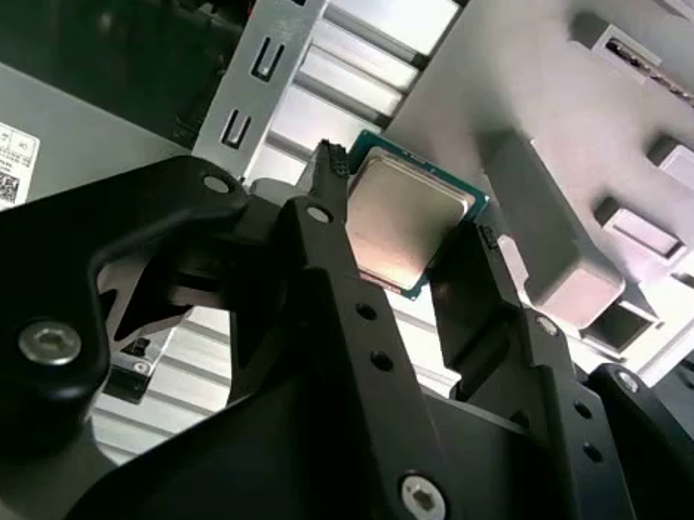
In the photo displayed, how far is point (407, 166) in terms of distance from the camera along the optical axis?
142mm

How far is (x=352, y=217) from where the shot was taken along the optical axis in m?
0.15

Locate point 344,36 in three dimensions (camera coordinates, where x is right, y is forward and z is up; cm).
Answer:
(-0.1, 31.7, 12.2)

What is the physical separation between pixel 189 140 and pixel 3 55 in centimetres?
5.8

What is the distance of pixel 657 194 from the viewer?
35.8 centimetres

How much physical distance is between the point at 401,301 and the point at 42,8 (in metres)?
0.28

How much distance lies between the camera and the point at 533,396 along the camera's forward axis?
9.8cm

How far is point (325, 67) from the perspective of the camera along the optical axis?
326 mm

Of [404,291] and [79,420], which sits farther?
[404,291]

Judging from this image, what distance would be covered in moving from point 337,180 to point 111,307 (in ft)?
0.19

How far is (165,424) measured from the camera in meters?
0.49

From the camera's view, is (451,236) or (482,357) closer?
(482,357)

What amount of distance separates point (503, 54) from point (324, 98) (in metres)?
0.10

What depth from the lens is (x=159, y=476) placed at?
61mm

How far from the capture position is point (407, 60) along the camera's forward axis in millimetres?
323

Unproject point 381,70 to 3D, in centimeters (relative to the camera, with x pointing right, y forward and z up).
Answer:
(2.0, 32.6, 10.6)

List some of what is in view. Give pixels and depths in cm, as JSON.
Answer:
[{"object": "grey holder", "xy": [513, 57], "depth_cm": 31.5}]

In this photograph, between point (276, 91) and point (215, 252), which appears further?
point (276, 91)
